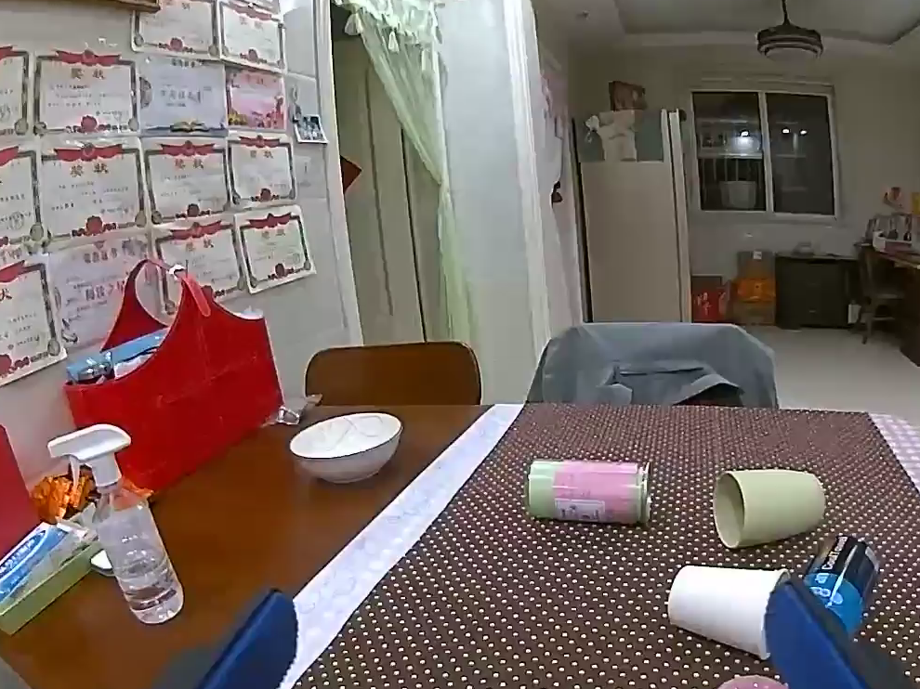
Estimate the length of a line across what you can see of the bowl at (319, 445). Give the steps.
Real size ≈ 15.1 cm
Edges: (296, 460), (400, 437)
Size in pixels = √((400 - 296)² + (460 - 437)²) = 107 px
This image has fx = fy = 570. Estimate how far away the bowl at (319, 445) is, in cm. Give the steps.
Depth = focal length · real size / size in pixels = 570 · 15.1 / 107 = 80.4 cm
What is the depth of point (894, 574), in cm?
46.7
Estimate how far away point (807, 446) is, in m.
0.753
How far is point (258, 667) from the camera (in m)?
0.088
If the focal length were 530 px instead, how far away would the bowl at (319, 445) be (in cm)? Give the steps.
Depth = focal length · real size / size in pixels = 530 · 15.1 / 107 = 74.8 cm
